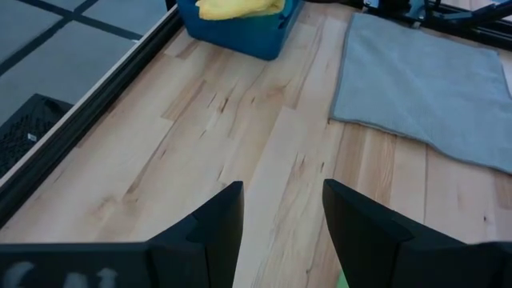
Is the teal-blue bin at [253, 35] located left or right of the gripper in the camera view? -> Left
Is the yellow towel at [230, 11] to the right or left of the gripper in the image? -> Left
Would a 100 millimeters advance of the gripper push its fingertips past the spot where they're even with the yellow towel at [230, 11]? -> No
